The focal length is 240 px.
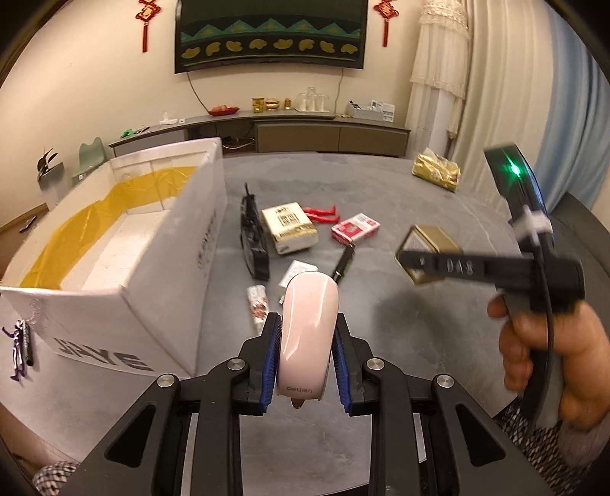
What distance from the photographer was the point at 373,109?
159.7 cm

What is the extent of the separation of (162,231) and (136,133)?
1.845 m

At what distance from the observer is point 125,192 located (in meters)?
0.331

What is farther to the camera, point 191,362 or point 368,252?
point 368,252

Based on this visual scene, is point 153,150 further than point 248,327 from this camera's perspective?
Yes

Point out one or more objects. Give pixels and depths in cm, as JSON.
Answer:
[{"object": "open white cardboard box", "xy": [152, 267], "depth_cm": 12.3}, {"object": "glossy pale-pink rounded plastic gadget", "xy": [308, 336], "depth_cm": 9.2}, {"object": "red staple box", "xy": [355, 227], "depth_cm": 33.1}, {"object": "tissue pack", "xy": [291, 226], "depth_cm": 28.8}]

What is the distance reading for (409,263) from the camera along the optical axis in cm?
21.3

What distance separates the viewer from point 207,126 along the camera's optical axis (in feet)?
5.043

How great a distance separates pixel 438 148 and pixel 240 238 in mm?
1955

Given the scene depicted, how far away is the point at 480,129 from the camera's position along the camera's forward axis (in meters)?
1.246

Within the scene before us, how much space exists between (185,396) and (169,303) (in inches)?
3.97

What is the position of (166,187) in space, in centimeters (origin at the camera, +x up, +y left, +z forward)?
(12.6, 24.4, 34.7)

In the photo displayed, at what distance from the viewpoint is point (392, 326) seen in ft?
0.751

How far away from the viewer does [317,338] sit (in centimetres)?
9.2

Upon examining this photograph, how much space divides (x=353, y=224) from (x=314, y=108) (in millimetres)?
1587

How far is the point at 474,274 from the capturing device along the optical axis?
4.78 inches

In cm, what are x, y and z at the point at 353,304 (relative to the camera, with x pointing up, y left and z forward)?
(-5.0, -5.3, 25.0)

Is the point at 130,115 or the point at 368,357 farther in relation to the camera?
the point at 130,115
